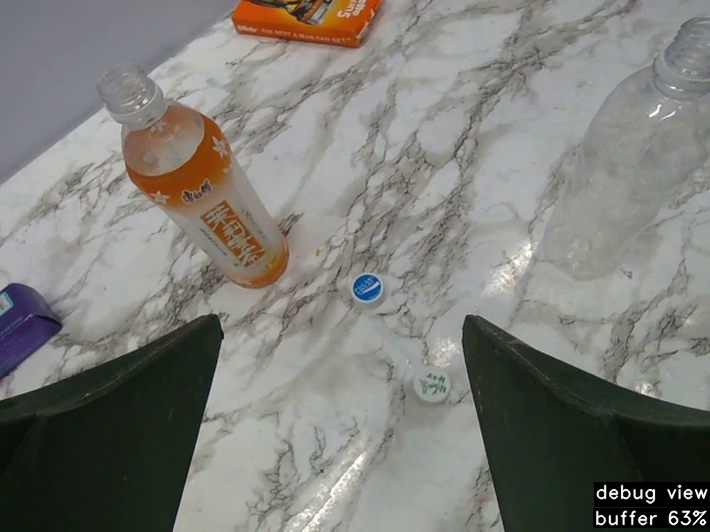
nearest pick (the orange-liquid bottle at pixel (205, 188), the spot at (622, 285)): orange-liquid bottle at pixel (205, 188)
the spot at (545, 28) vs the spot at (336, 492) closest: spot at (336, 492)
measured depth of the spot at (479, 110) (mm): 463
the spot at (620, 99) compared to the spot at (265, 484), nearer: spot at (620, 99)
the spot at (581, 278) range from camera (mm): 370
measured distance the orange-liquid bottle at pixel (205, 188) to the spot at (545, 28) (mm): 451
